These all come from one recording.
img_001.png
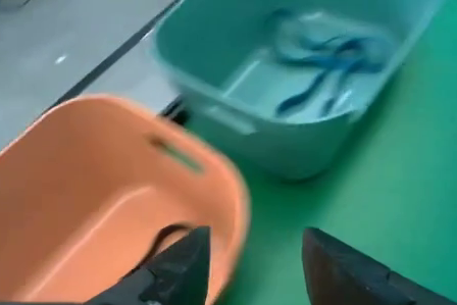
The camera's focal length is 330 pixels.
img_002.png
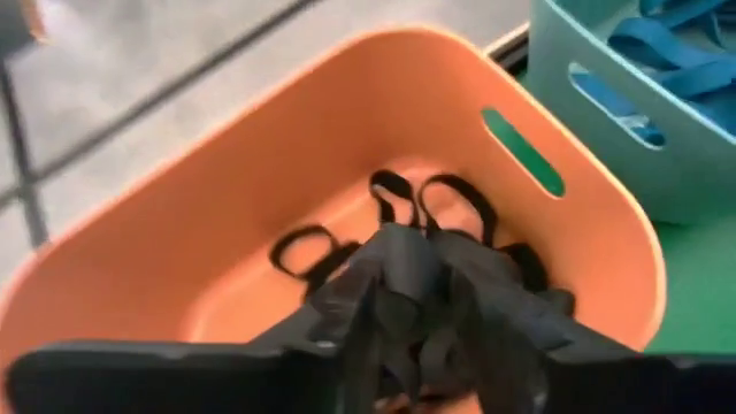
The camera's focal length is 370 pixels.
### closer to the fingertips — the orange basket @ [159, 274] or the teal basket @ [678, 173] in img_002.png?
the teal basket

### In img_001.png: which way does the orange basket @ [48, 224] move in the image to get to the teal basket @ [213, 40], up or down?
up

